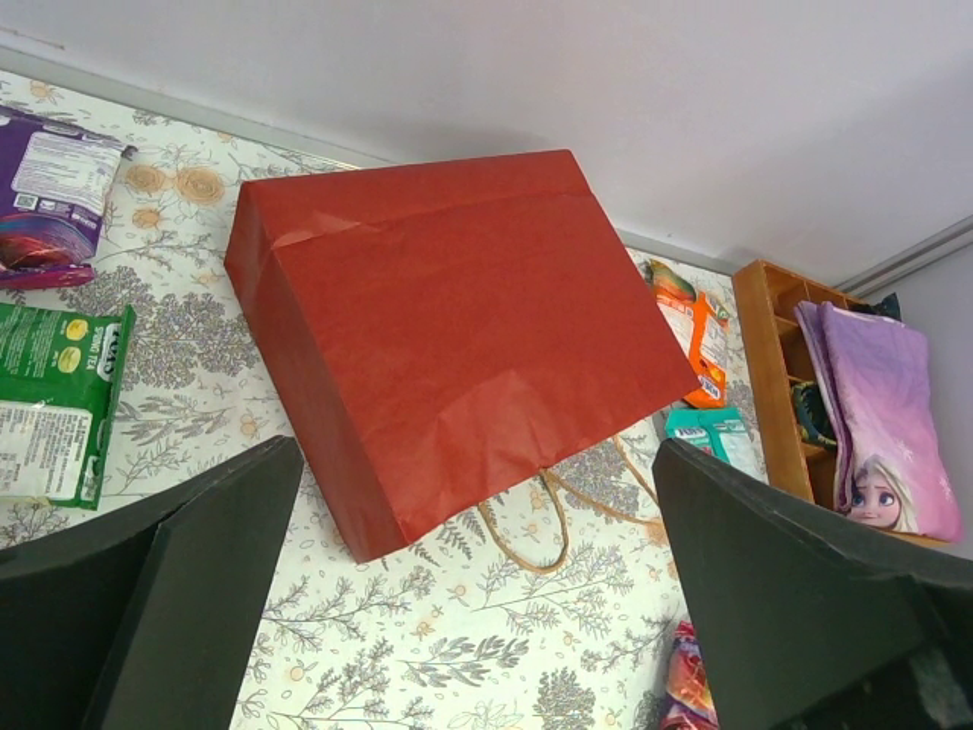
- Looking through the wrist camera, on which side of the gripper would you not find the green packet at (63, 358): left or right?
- Right.
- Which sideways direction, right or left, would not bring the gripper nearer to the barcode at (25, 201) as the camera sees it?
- Right.
